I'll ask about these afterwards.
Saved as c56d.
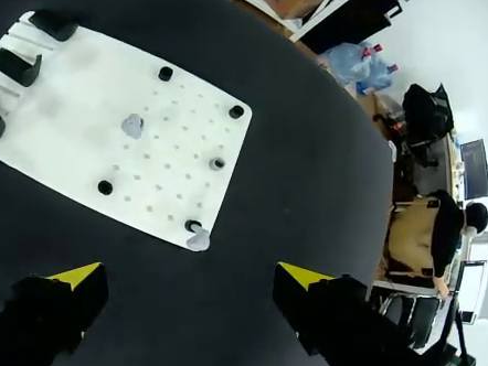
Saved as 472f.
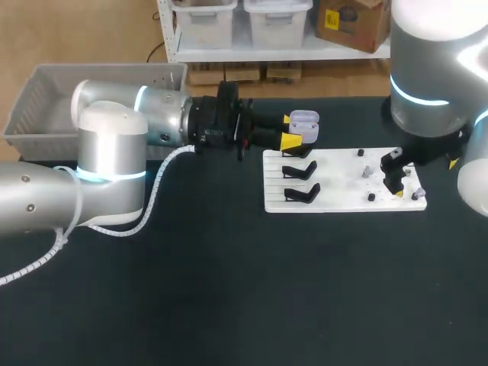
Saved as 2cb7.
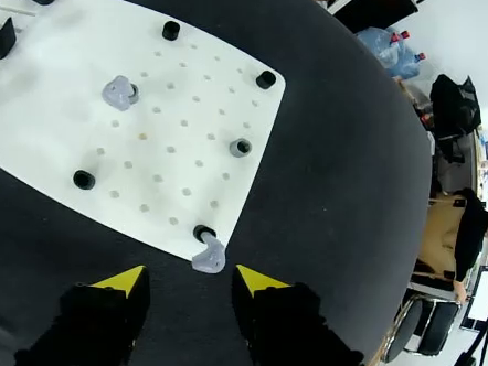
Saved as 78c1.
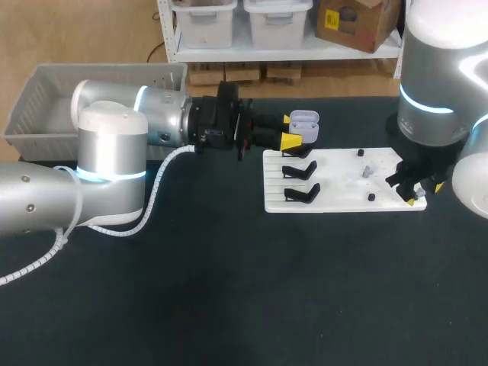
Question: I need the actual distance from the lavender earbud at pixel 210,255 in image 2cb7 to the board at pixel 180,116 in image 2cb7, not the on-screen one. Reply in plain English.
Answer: The actual distance between the lavender earbud at pixel 210,255 in image 2cb7 and the board at pixel 180,116 in image 2cb7 is close to 3.5 inches.

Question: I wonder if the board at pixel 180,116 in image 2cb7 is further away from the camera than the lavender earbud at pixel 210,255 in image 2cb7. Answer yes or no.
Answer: Yes

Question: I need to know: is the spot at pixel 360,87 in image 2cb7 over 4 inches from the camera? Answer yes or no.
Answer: Yes

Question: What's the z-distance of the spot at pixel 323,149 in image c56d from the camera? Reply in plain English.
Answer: From where the picture was taken, the spot at pixel 323,149 in image c56d is about 12.2 inches away.

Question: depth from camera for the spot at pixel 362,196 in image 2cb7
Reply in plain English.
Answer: From where the picture was taken, the spot at pixel 362,196 in image 2cb7 is about 8.9 inches away.

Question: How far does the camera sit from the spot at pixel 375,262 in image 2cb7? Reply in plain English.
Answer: The distance between the camera and the spot at pixel 375,262 in image 2cb7 comes out to 9.4 inches.

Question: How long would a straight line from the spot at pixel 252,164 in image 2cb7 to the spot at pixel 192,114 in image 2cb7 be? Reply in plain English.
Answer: The vector from the spot at pixel 252,164 in image 2cb7 to the spot at pixel 192,114 in image 2cb7 has a length of 2.1 inches.

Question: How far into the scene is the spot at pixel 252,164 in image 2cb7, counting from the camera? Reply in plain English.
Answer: Relative to the camera, the spot at pixel 252,164 in image 2cb7 sits at a depth of 6.4 inches.

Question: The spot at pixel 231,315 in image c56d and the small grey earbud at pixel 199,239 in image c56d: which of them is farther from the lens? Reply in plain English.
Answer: Given the spot at pixel 231,315 in image c56d and the small grey earbud at pixel 199,239 in image c56d, the farther one from the lens is the spot at pixel 231,315 in image c56d.

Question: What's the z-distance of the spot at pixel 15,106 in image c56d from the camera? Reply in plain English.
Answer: The photo places the spot at pixel 15,106 in image c56d at a depth of 4.8 inches.

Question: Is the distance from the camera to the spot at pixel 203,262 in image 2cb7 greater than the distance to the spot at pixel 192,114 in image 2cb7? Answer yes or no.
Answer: No

